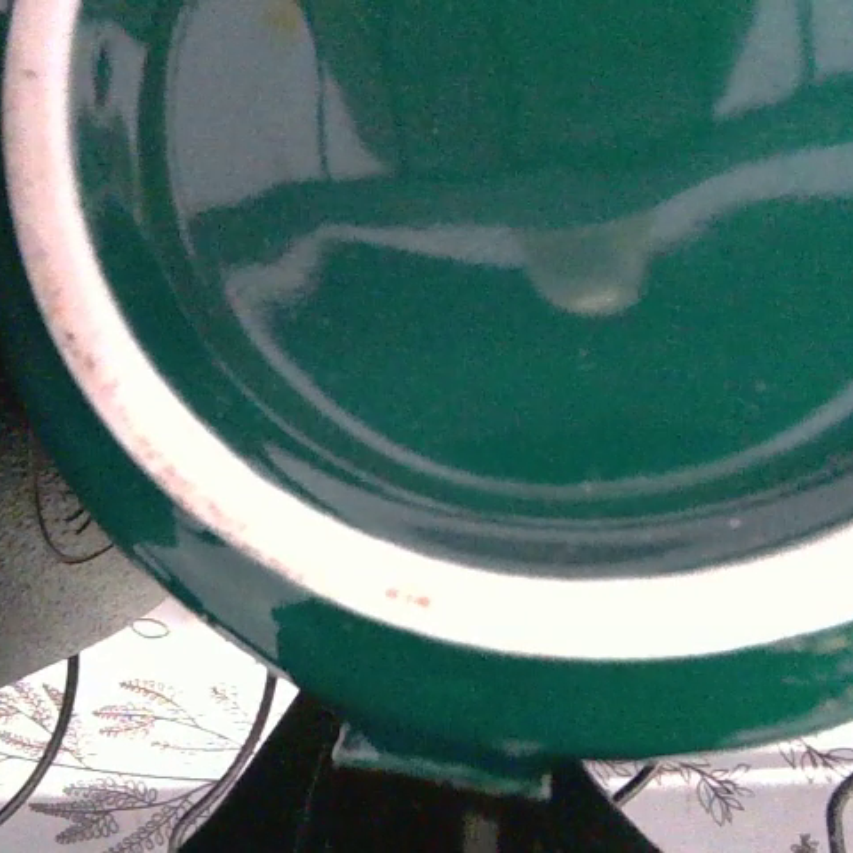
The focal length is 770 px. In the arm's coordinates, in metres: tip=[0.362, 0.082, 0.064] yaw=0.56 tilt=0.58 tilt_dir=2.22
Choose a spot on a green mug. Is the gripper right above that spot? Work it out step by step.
Green mug: pixel (571, 327)
Where the gripper would land: (414, 702)
Error right in the image ≈ 0.017 m
Error up in the image ≈ 0.039 m
Image right, in the arm's axes = (cos(yaw), sin(yaw)) = (cos(0.56), sin(0.56)) = (0.847, 0.531)
Image up, in the arm's axes = (-sin(yaw), cos(yaw)) = (-0.531, 0.847)
Move = error right * image right + error up * image up = 0.017 * (0.847, 0.531) + 0.039 * (-0.531, 0.847) = (-0.006, 0.042) m
Goal = tip + move = (0.362, 0.082) + (-0.006, 0.042) = (0.356, 0.124) m
Length of the move = sqrt((-0.006)^2 + 0.042^2) = 0.042 m
Lined up (within 0.02 m)? 0.042 >= 0.02, so no
